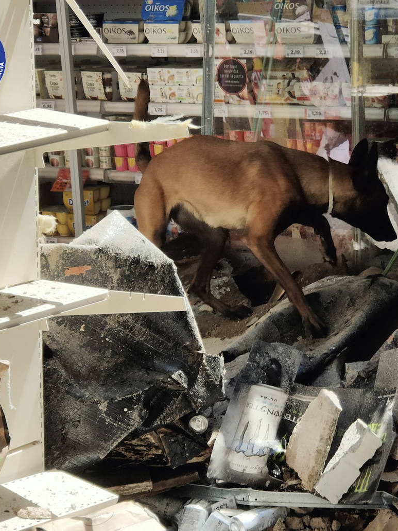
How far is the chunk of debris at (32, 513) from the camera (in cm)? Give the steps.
Edges: (16, 513), (52, 513)
Real size ~ 7.6 cm
Size in the image = 52 - 16 = 36 px
Focal length ~ 670 px
Distance = focal length * real size / size in the image = 670 * 7.6 / 36 = 141.4 cm
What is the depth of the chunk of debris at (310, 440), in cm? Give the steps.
Edges: (332, 391), (302, 486)
Real size ~ 34.7 cm
Size in the image = sqrt((332 - 302)**2 + (486 - 391)**2) = 100 px
Distance = focal length * real size / size in the image = 670 * 34.7 / 100 = 232.5 cm
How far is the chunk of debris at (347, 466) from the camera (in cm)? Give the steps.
Edges: (370, 428), (321, 496)
Real size ~ 28.1 cm
Size in the image = sqrt((370 - 321)**2 + (496 - 428)**2) = 84 px
Distance = focal length * real size / size in the image = 670 * 28.1 / 84 = 224.1 cm
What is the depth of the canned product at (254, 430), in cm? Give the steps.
Edges: (276, 387), (248, 474)
Real size ~ 34.5 cm
Size in the image = sqrt((276 - 248)**2 + (474 - 387)**2) = 91 px
Distance = focal length * real size / size in the image = 670 * 34.5 / 91 = 254.0 cm
